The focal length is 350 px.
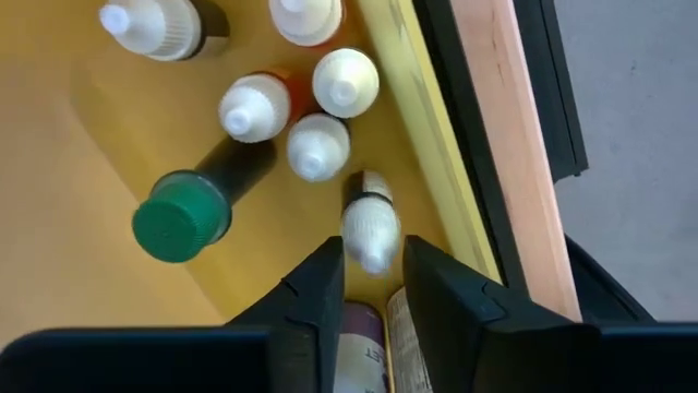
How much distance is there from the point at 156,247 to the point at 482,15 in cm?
11.5

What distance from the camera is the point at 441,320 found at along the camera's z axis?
0.257 ft

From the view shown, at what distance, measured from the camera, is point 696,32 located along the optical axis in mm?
859

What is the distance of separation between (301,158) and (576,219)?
1.194 meters

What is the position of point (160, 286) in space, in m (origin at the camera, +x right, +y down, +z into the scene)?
(-0.086, 0.043, 0.164)

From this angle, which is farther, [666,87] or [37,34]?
[666,87]

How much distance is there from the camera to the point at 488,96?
12.2 cm

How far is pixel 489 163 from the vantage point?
127 millimetres

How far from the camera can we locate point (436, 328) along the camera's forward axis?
8.1cm

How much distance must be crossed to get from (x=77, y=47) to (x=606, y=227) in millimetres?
1296

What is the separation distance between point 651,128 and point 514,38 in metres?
1.136

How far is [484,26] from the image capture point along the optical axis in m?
0.114

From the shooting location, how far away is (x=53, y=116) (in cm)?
13.4

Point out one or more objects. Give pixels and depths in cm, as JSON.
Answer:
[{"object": "green cap", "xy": [176, 223], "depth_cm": 7.5}, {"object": "white-tipped bottle", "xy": [370, 223], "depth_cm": 10.4}]

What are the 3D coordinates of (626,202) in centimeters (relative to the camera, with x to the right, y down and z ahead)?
(82.2, 2.4, 102.7)

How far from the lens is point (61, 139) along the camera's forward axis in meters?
0.137

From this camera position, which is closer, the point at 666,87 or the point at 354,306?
the point at 354,306

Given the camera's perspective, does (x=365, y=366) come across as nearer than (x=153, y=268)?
Yes
